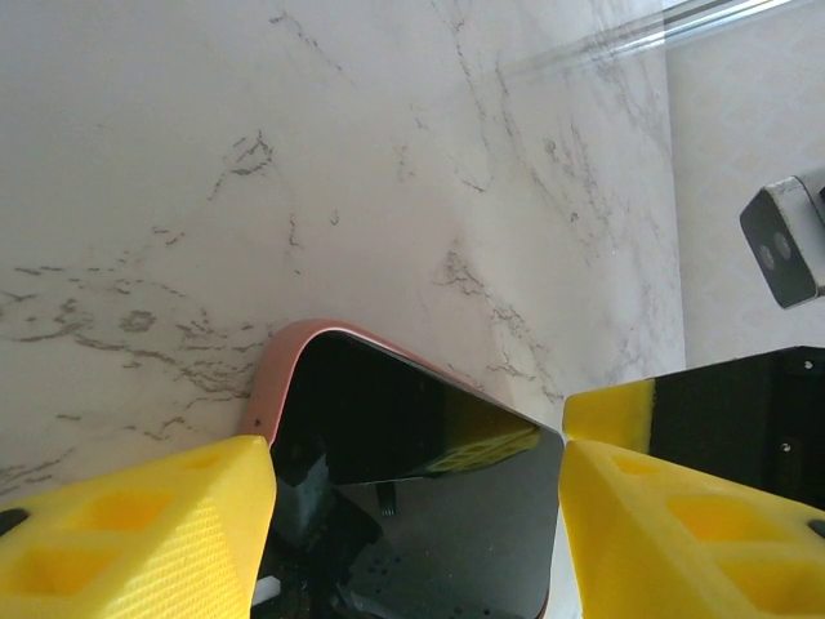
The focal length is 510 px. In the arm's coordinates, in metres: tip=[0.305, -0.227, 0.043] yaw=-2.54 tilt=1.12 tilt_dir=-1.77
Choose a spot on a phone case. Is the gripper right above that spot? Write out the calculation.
Phone case: pixel (277, 361)
Where the gripper would land: (323, 453)
Offset right in the picture ~ -0.011 m
Offset up in the picture ~ 0.020 m
Picture right, in the arm's axes = (cos(yaw), sin(yaw)) = (cos(-2.54), sin(-2.54)) = (-0.824, -0.566)
Picture up, in the arm's axes = (-sin(yaw), cos(yaw)) = (0.566, -0.824)
Move = offset right * picture right + offset up * picture up = -0.011 * (-0.824, -0.566) + 0.020 * (0.566, -0.824) = (0.020, -0.010) m
Target = tip + move = (0.305, -0.227) + (0.020, -0.010) = (0.325, -0.237) m
Length of the move = sqrt(0.020**2 + (-0.010)**2) = 0.022 m
Lined up (within 0.02 m)? 0.022 >= 0.02, so no
